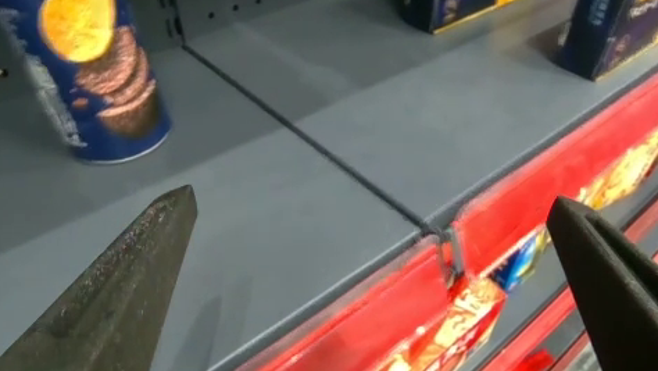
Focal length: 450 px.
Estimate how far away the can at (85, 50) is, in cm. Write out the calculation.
True span ≈ 6.0 cm
Endpoints: (33, 79), (134, 24)
Span in pixels = √((134 − 33)² + (79 − 24)²) = 115 px
Depth = focal length × true span ÷ span in pixels = 450 × 6.0 ÷ 115 = 23.5 cm
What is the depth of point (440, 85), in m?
0.337
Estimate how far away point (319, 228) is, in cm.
24.0
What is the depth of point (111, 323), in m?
0.084
